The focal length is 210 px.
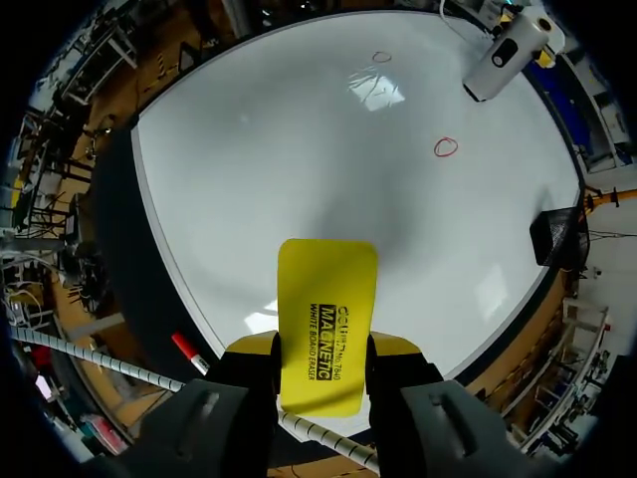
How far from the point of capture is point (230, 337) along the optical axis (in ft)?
0.649

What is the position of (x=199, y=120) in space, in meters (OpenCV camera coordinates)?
(-0.158, -0.157, 0.200)

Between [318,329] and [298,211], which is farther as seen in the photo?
[298,211]

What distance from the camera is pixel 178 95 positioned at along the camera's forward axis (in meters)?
0.200

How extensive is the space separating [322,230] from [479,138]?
0.255 metres

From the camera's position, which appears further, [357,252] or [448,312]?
[448,312]

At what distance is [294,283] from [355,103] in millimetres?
213

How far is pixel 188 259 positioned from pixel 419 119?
316 millimetres

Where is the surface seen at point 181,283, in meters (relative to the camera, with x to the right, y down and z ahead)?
(-0.162, 0.045, 0.197)

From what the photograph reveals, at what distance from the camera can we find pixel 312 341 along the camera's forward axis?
108 millimetres

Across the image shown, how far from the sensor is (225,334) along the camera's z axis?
198mm

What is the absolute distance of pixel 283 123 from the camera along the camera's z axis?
0.660ft

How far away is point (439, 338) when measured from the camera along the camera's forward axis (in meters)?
0.203

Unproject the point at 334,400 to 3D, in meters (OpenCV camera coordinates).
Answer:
(0.007, 0.100, 0.106)

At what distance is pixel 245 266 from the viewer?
199mm

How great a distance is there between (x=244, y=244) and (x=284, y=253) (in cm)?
10.6

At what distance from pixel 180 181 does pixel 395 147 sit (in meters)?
0.249

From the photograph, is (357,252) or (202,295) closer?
(357,252)

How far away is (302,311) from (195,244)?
0.160 metres

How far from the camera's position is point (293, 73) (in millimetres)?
202

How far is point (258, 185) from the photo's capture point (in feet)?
0.656
